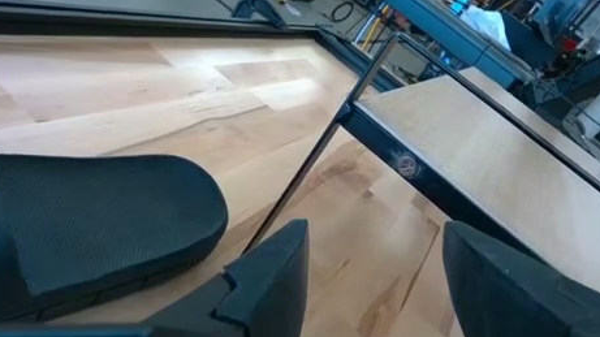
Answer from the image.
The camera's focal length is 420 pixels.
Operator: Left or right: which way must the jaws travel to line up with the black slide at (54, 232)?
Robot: Left
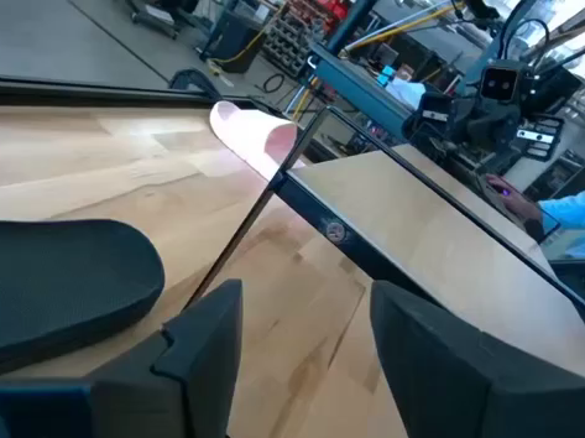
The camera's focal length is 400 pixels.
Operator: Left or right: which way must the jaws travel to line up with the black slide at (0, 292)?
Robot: Left
